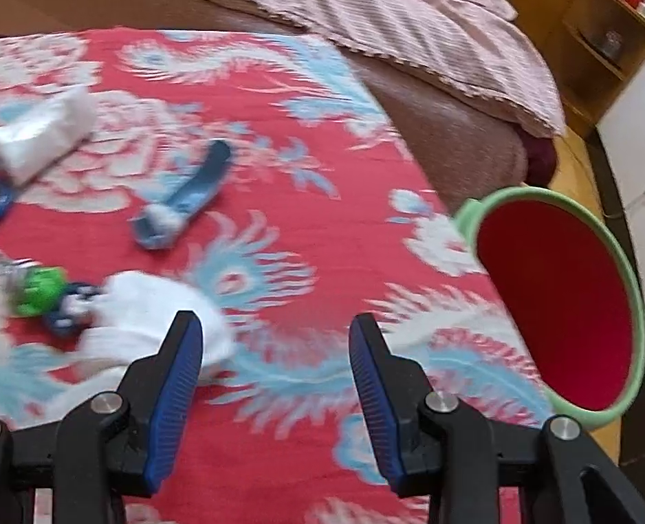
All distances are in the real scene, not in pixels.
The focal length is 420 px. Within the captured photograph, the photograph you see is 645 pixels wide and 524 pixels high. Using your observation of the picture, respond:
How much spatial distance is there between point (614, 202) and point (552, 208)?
5.200 ft

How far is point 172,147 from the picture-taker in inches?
9.66

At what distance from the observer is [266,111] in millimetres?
295

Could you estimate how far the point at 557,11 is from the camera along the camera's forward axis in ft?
6.427

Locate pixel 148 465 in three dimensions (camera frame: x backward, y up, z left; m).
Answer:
(-0.066, -0.038, 0.030)

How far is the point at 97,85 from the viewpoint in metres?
0.253

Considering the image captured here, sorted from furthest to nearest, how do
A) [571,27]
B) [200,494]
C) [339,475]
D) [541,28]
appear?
[541,28] > [571,27] > [339,475] > [200,494]

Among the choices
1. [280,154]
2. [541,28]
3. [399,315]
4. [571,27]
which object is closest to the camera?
[399,315]

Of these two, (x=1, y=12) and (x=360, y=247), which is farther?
(x=1, y=12)

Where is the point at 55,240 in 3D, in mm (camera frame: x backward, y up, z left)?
(-185, 8, 136)

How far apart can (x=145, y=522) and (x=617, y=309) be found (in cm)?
46.4

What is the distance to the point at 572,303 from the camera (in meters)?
0.439

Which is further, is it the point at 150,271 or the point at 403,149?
the point at 403,149

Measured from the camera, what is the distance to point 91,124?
221 mm

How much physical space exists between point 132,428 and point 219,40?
0.351 metres

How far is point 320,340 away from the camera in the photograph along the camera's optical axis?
210 millimetres

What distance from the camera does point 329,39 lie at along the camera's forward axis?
60.5cm

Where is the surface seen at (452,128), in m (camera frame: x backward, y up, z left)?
(-0.631, 0.208, -0.212)

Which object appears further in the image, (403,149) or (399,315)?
(403,149)

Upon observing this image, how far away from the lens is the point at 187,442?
16.1 cm

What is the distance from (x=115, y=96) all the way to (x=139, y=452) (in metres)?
0.263

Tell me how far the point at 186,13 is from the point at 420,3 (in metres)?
0.417
